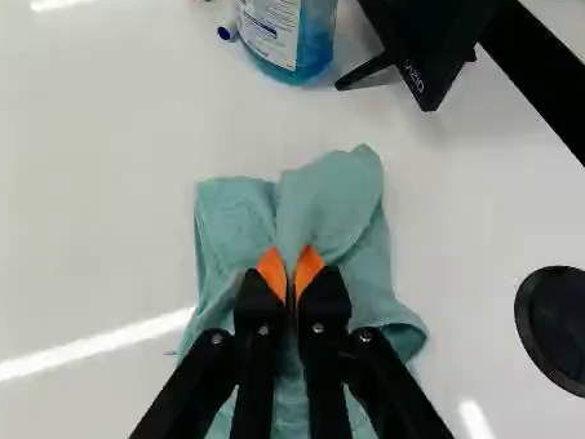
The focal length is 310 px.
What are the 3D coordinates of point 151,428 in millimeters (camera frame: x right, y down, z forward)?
(-42, 63, 94)

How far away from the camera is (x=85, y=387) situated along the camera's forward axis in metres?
0.198

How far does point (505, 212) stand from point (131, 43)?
404mm

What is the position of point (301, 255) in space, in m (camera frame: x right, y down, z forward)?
(0.004, 0.018, 0.161)

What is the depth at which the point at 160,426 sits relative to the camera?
0.095 meters

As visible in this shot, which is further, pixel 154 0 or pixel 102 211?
pixel 154 0

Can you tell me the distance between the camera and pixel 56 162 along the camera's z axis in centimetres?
26.4

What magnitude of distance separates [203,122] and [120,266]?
0.478ft

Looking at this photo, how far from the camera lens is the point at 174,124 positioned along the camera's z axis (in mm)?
284

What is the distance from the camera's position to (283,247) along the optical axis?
6.35 inches

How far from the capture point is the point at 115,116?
0.286m

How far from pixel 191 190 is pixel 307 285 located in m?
0.156

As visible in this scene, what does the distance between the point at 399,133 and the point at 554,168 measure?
5.37 inches

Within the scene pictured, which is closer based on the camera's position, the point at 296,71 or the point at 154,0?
the point at 296,71

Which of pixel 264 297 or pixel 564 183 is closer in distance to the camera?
pixel 264 297

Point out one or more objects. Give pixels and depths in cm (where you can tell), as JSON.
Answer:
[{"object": "white table", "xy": [94, 208], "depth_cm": 24.8}, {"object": "round black grommet", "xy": [576, 332], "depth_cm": 21.7}, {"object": "clear bottle", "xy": [311, 7]}, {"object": "green towel", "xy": [336, 208]}]

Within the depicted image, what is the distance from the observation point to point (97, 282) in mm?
225

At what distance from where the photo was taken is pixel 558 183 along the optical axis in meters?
0.265
